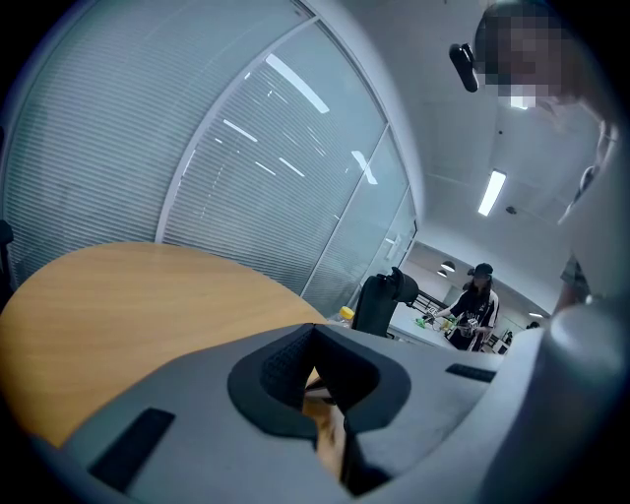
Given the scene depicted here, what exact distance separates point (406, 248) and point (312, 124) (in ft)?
11.82

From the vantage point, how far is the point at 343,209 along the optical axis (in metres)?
1.23

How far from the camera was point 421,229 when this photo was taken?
3425 millimetres

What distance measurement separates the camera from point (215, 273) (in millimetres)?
551

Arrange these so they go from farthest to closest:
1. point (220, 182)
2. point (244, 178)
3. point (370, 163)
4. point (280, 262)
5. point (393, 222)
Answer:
point (393, 222) → point (370, 163) → point (280, 262) → point (244, 178) → point (220, 182)

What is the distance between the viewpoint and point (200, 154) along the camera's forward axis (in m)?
0.49

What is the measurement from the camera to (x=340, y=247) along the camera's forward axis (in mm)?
1437

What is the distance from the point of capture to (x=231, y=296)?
0.48 metres

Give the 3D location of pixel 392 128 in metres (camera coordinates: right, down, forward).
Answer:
(0.795, -1.273, 1.143)

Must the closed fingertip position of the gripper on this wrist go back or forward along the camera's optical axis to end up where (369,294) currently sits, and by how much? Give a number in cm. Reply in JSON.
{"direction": "forward", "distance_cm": 57.1}

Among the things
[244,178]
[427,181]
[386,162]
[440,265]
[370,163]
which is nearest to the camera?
[244,178]

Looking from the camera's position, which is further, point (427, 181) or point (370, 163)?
point (427, 181)

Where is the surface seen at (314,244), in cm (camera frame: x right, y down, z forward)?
(0.4, -7.1, 120.1)

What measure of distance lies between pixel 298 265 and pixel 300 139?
34.91 inches

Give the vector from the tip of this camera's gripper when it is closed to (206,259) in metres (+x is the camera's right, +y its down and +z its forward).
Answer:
(-0.516, -0.025, 0.503)

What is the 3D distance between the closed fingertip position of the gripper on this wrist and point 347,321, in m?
0.37

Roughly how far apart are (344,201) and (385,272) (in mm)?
2185

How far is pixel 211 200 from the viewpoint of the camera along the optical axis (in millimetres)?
610

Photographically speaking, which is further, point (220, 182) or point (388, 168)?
point (388, 168)

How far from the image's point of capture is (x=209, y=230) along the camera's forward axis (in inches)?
26.07

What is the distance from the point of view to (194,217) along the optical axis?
0.59 metres

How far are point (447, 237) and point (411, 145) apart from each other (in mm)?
2818

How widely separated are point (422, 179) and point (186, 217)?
3.32m

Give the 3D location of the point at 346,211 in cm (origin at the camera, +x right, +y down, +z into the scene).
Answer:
(28.1, -37.2, 126.2)

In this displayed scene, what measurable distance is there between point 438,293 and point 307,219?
533.4 cm

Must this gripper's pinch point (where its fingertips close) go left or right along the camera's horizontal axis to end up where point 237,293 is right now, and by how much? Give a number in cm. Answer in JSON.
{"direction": "left", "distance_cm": 29.3}

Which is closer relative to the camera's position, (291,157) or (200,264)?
(200,264)
